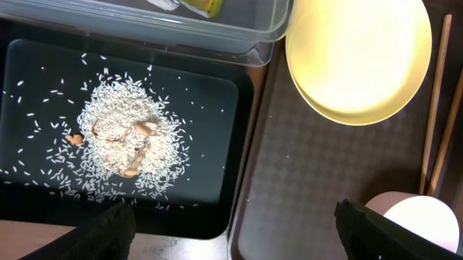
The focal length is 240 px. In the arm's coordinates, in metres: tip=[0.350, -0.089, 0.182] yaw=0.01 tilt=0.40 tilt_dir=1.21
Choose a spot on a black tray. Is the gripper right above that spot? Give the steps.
Black tray: at (37, 47)
Where the gripper would land: (208, 145)
Offset right in the image ≈ -0.179 m
Offset up in the image ≈ 0.107 m
Image right, in the arm's axes = (cos(yaw), sin(yaw)) = (cos(0.01), sin(0.01)) = (1.000, 0.010)
Image up, in the arm's axes = (-sin(yaw), cos(yaw)) = (-0.010, 1.000)
Move = offset right × image right + offset up × image up = -0.179 × (1.000, 0.010) + 0.107 × (-0.010, 1.000) = (-0.180, 0.105) m
Goal = tip + move = (0.350, -0.089) + (-0.180, 0.105) = (0.170, 0.016) m
Length of the move = √((-0.180)² + 0.105²) = 0.208 m
Lined up (within 0.02 m)? 0.208 ≥ 0.02, so no
